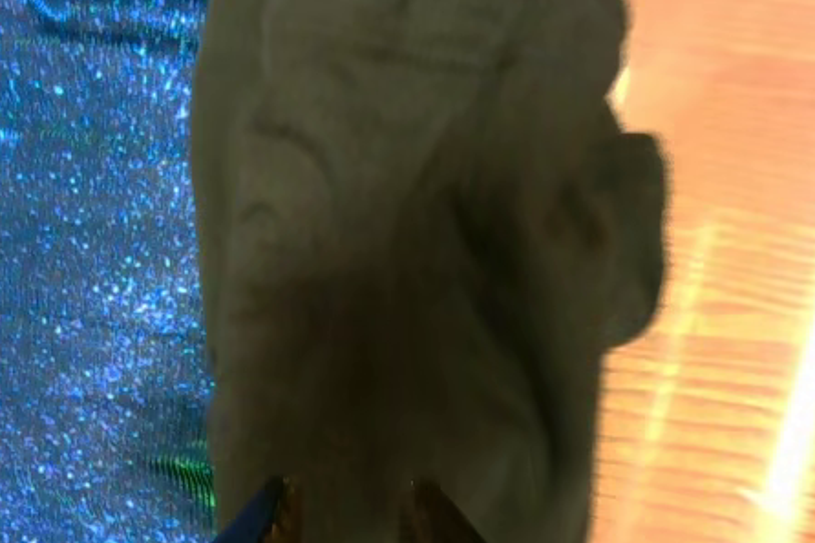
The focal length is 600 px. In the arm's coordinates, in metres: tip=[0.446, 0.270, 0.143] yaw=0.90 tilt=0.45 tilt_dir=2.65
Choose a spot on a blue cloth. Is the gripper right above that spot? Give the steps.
Blue cloth: pixel (33, 375)
Where the gripper would land: (372, 410)
Error right in the image ~ -0.104 m
Error up in the image ~ 0.008 m
Image right, in the arm's axes = (cos(yaw), sin(yaw)) = (cos(0.90), sin(0.90)) = (0.622, 0.783)
Image up, in the arm's axes = (-sin(yaw), cos(yaw)) = (-0.783, 0.622)
Move = error right * image right + error up * image up = -0.104 * (0.622, 0.783) + 0.008 * (-0.783, 0.622) = (-0.071, -0.076) m
Goal = tip + move = (0.446, 0.270) + (-0.071, -0.076) = (0.375, 0.194) m
Distance to move = sqrt((-0.071)**2 + (-0.076)**2) = 0.104 m
Lined up (within 0.02 m)? 0.104 >= 0.02, so no
